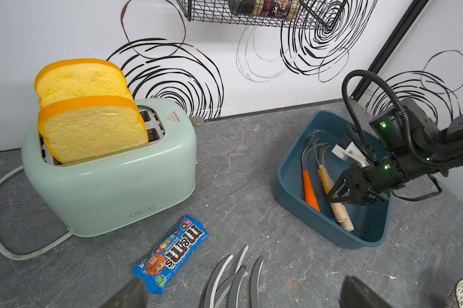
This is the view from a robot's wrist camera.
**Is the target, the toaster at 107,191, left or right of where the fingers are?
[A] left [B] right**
A

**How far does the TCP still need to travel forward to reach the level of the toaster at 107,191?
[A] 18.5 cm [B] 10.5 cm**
A

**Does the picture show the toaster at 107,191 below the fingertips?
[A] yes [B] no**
B

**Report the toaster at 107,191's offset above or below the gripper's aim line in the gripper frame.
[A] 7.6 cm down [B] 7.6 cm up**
A

